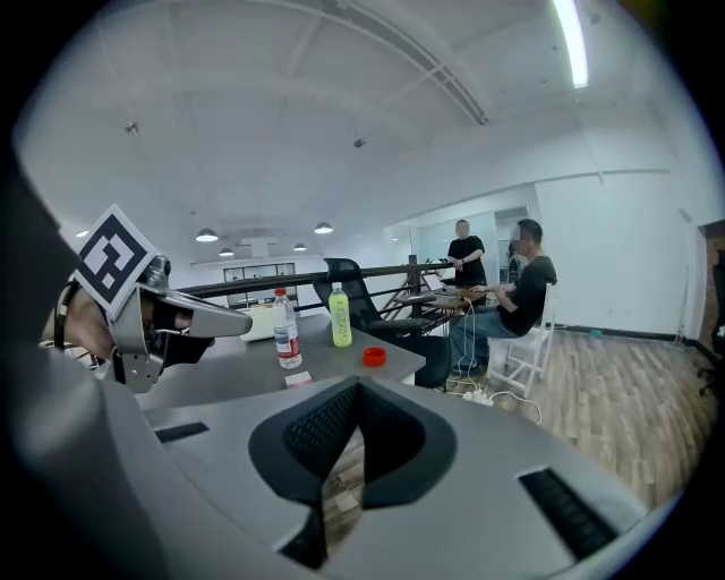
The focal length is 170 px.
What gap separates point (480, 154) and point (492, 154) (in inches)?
7.08

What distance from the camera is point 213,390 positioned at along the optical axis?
0.300 m

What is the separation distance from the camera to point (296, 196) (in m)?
3.798

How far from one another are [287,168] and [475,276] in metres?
3.721

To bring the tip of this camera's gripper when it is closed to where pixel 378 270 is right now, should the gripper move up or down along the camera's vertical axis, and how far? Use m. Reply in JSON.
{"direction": "up", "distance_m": 0.223}

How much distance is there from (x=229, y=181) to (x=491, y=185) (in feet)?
15.355

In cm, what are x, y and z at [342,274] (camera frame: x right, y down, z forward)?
(-12.3, -10.4, 109.5)

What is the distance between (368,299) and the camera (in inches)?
48.48

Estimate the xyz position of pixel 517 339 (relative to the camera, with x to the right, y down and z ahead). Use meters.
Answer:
(1.105, 0.345, 0.948)

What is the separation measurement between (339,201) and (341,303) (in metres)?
4.611

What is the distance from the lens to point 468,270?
1898 mm

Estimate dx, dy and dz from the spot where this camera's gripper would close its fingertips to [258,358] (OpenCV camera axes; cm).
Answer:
(-32.0, 16.2, 37.0)

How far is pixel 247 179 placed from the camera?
275.0 centimetres

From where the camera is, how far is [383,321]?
718 millimetres

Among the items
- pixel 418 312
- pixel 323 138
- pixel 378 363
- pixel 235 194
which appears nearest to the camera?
pixel 378 363

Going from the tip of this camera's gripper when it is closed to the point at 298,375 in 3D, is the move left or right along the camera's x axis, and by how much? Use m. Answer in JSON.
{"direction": "left", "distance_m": 0.138}

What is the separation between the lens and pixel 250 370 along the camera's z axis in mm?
402

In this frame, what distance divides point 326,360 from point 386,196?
3.828m

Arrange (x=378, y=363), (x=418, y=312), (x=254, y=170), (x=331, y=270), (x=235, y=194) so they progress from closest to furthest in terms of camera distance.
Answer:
1. (x=378, y=363)
2. (x=331, y=270)
3. (x=418, y=312)
4. (x=254, y=170)
5. (x=235, y=194)

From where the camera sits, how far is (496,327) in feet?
3.386

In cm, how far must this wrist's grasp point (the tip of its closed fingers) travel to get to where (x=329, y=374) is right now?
33.6

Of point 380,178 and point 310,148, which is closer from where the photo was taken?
point 310,148

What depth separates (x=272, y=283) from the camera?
0.954 m

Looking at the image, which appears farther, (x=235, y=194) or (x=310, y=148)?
(x=235, y=194)

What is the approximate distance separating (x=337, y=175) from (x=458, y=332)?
12.373 feet

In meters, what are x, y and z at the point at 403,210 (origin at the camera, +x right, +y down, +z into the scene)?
(0.856, -1.646, 3.250)

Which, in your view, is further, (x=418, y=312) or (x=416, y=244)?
(x=416, y=244)
